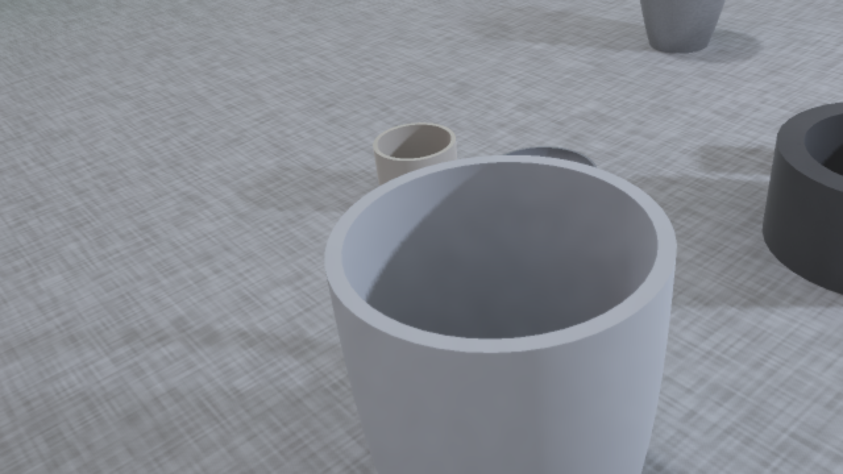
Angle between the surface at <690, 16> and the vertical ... 12°
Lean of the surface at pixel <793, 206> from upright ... 0°
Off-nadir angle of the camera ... 57°
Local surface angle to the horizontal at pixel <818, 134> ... 90°
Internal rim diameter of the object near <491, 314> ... 8.9 cm
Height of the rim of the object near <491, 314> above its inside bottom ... 9.4 cm
